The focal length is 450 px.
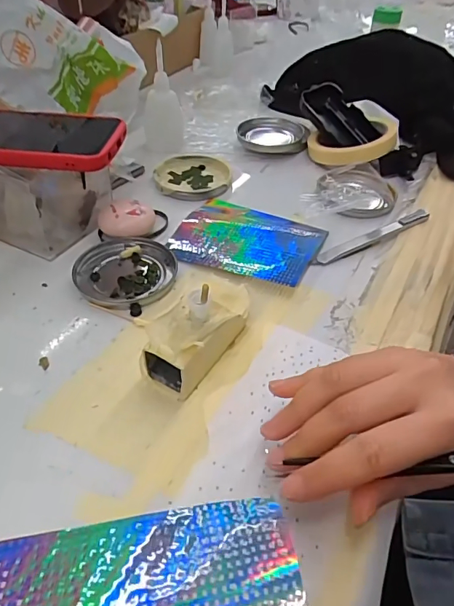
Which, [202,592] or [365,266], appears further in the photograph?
[365,266]

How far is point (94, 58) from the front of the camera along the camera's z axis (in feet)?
1.50

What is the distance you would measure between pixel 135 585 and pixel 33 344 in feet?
0.68

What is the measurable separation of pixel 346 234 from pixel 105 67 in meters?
0.31

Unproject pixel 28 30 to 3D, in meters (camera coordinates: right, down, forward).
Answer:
(-0.187, -0.256, 0.423)

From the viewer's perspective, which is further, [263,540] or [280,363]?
[280,363]

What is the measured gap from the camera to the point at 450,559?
356mm

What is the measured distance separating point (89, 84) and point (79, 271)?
24.6 centimetres

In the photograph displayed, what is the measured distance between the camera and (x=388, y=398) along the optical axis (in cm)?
21.5

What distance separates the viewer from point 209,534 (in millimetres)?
153

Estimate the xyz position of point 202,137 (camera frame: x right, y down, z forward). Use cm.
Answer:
(-3.1, -20.8, 56.5)

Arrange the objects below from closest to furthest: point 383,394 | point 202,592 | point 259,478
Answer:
point 202,592 → point 383,394 → point 259,478

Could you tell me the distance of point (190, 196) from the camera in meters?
0.45

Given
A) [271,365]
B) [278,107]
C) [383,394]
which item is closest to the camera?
[383,394]

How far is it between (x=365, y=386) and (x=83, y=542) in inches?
5.63

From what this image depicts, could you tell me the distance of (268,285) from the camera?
35.0cm

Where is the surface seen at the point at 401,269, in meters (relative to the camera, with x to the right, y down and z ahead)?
(0.144, -0.027, 0.373)

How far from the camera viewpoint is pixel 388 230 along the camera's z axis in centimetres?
41.1

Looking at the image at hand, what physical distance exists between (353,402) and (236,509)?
8.5 cm

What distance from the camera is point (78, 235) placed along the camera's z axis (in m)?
0.39

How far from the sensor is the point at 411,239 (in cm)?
40.3

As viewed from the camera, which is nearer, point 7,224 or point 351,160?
point 7,224

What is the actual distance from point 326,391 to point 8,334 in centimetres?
22.0
